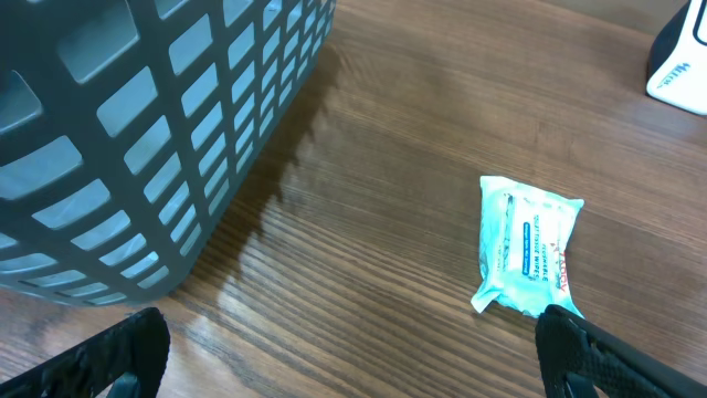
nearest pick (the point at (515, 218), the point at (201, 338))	The point at (201, 338).
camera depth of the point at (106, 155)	119 mm.
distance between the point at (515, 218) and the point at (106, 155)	263 mm.
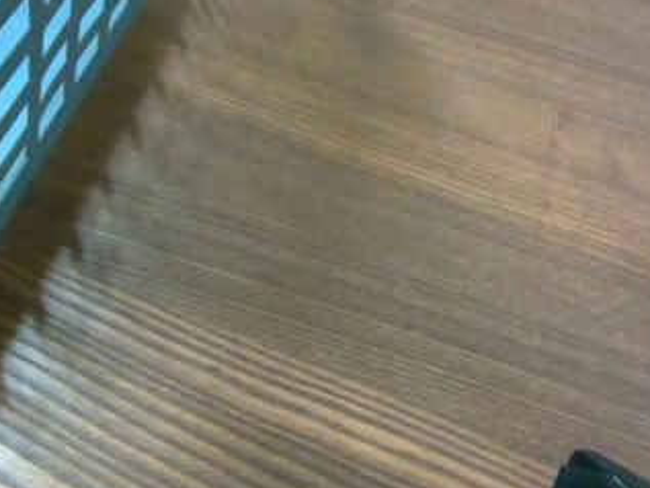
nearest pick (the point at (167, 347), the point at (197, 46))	The point at (167, 347).
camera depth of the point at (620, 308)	347 mm.
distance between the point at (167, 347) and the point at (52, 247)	71 mm.
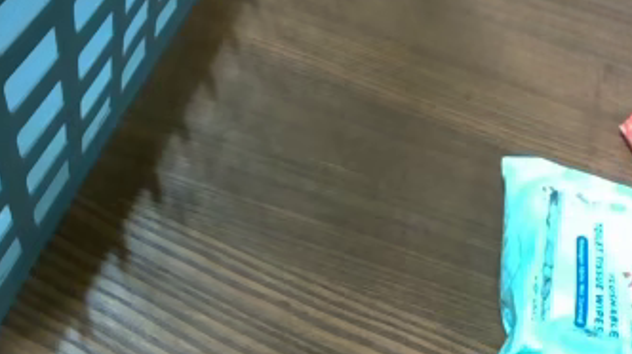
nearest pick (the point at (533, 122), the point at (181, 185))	The point at (181, 185).
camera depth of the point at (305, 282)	284 mm.
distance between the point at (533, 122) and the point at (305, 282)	174 mm.
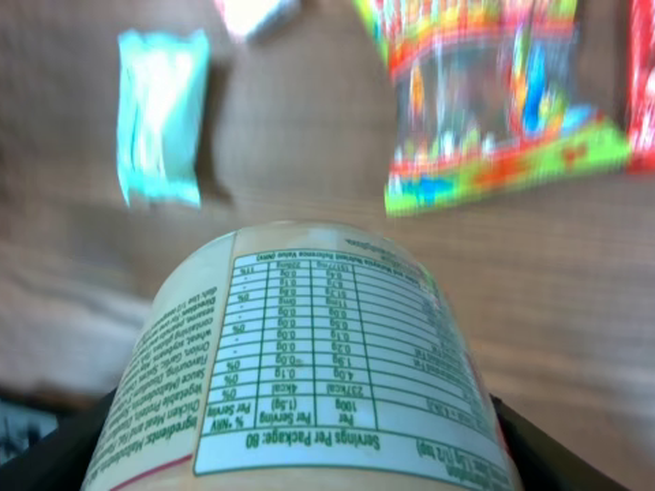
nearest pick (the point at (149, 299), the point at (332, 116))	The point at (332, 116).
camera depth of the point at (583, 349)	317 mm.
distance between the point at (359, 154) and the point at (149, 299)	221 mm.
